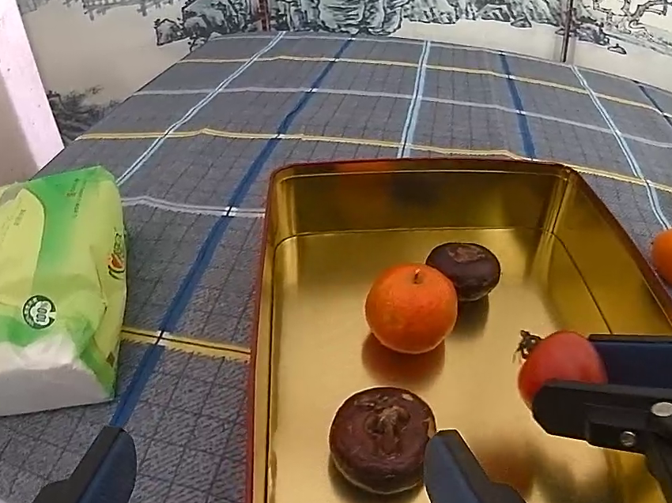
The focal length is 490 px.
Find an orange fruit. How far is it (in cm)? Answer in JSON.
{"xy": [409, 307], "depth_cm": 19.7}
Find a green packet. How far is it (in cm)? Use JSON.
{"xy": [19, 321], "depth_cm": 19.0}
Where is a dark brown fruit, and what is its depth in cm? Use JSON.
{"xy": [379, 432], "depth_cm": 16.3}
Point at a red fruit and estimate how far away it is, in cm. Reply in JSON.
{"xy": [563, 357], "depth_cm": 14.0}
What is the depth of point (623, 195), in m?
0.295
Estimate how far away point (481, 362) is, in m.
0.210
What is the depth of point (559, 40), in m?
0.594
